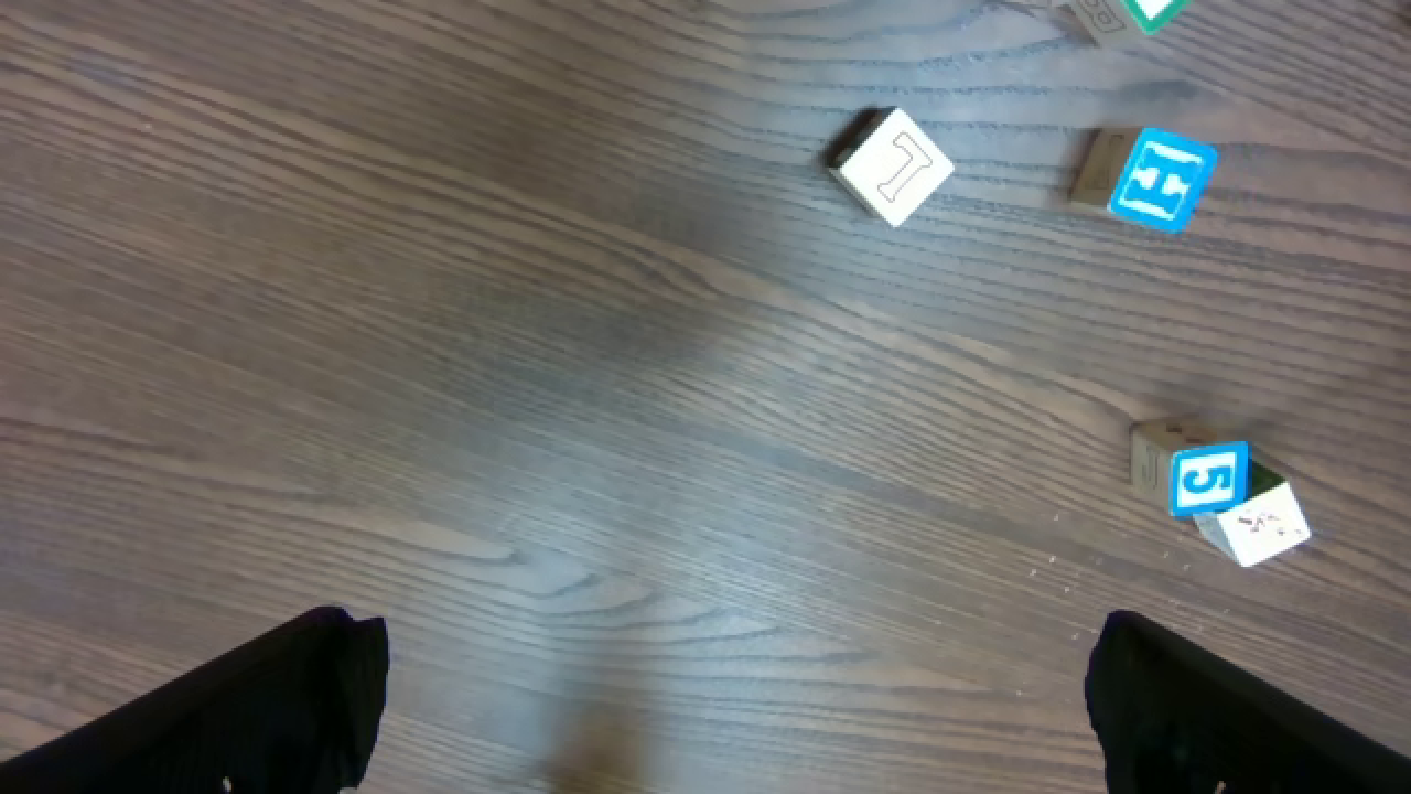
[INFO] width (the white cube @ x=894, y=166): 1.3in
